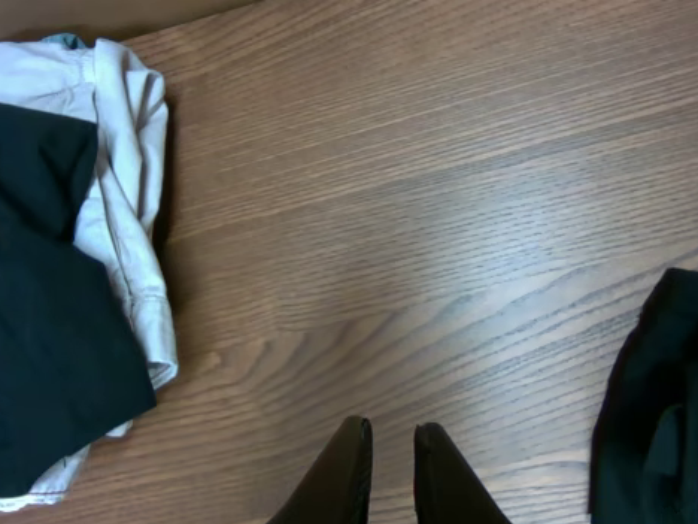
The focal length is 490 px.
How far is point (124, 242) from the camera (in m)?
0.28
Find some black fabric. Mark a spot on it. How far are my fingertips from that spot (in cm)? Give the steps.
Where the fingertips would meet: at (391, 441), depth ≈ 9.5 cm
Black fabric: at (35, 381), depth ≈ 23.4 cm
Ahead = object depth − fingertip depth = 23.4 − 9.5 = 13.9 cm
Right of the fingertips ≈ -17.6 cm
Down from the fingertips ≈ 2.1 cm
Total distance = √(ahead² + right² + down²) = √(13.9² + (-17.6)² + 2.1²) = 22.5 cm
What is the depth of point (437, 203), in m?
0.35
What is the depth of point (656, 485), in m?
0.30
